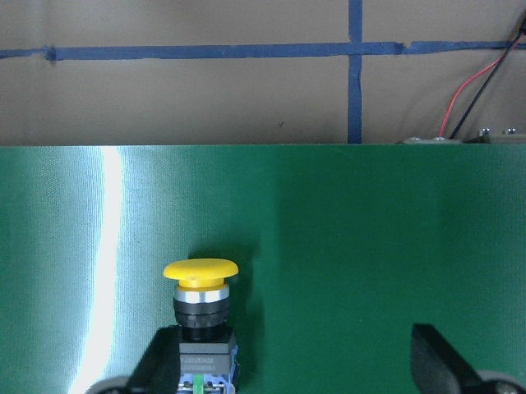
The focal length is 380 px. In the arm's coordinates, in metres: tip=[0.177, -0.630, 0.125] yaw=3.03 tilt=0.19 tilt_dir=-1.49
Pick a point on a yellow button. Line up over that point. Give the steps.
Yellow button: at (194, 274)
Going straight down, the gripper lands at: (289, 305)
Error right in the picture ~ -0.050 m
Error up in the picture ~ 0.022 m
Picture right, in the arm's axes = (cos(yaw), sin(yaw)) = (cos(3.03), sin(3.03)) = (-0.994, 0.111)
Picture up, in the arm's axes = (-sin(yaw), cos(yaw)) = (-0.111, -0.994)
Move = error right * picture right + error up * picture up = -0.050 * (-0.994, 0.111) + 0.022 * (-0.111, -0.994) = (0.047, -0.027) m
New position = tip + move = (0.177, -0.630) + (0.047, -0.027) = (0.224, -0.657) m
Distance to move = sqrt(0.047**2 + (-0.027)**2) = 0.054 m
Lined up already (within 0.02 m)? 0.054 >= 0.02, so no
